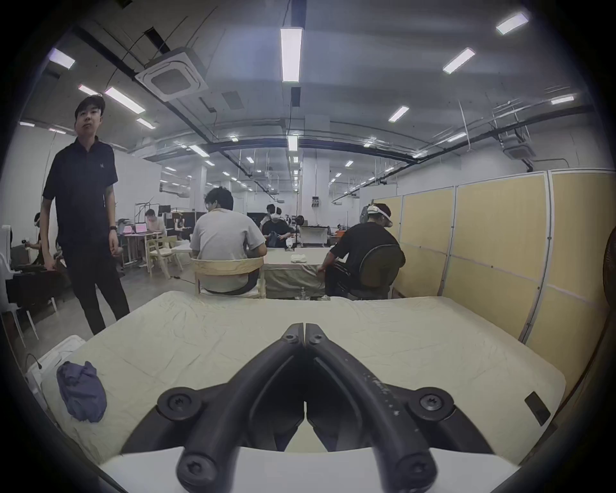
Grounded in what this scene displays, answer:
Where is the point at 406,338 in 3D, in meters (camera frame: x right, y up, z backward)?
(0.429, -0.400, -0.655)

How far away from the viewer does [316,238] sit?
6390mm

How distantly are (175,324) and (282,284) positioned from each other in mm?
1356

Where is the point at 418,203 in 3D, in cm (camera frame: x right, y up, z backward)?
(134.7, 53.6, -191.8)

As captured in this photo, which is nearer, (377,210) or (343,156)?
(377,210)

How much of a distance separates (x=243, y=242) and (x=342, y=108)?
670.2 cm

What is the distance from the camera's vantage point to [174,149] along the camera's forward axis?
5.249 meters

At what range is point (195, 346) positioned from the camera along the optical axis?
55.5 centimetres

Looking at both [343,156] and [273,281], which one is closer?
[273,281]

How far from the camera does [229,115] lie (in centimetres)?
551.5

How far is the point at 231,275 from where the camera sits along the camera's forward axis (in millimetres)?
1084

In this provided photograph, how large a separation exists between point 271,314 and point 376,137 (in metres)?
8.187

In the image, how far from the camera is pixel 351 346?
640mm

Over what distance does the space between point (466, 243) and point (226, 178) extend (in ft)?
28.176

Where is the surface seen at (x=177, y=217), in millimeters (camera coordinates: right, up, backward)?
(-4450, 1017, -5120)

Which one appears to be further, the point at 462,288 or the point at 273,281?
the point at 273,281

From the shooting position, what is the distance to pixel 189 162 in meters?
6.310

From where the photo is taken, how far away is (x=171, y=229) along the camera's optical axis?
4.761 meters

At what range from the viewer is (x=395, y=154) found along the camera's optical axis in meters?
5.839

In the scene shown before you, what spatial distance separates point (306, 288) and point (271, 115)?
690.8 centimetres

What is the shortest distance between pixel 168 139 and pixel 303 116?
5557 millimetres

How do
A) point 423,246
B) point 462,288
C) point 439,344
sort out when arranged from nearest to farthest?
point 439,344, point 462,288, point 423,246

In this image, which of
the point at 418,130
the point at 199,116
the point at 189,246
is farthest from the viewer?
the point at 418,130
